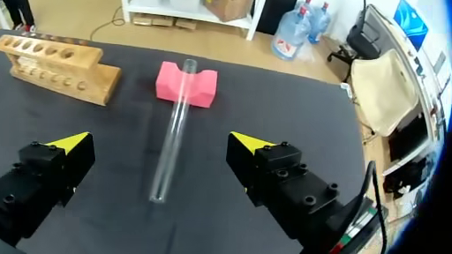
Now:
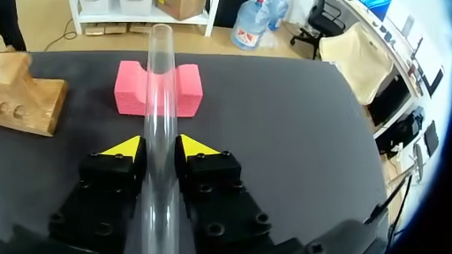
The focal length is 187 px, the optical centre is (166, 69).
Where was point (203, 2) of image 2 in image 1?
[248, 6]
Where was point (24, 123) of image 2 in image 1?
[84, 94]
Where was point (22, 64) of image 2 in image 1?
[97, 56]
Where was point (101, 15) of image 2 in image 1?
[149, 7]
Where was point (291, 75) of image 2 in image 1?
[299, 91]
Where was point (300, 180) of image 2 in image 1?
hidden
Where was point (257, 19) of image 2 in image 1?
[297, 31]
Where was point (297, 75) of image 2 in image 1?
[304, 92]
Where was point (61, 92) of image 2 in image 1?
[116, 76]
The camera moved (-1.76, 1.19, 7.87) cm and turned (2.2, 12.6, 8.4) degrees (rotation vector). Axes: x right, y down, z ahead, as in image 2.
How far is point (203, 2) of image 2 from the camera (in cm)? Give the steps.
Match in image 1: (248, 6)
Lens distortion: too large to triangulate
Depth ~ 146.5 cm
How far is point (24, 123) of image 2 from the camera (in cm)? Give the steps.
Match in image 1: (84, 94)
Lens distortion: too large to triangulate
Depth ~ 15.0 cm
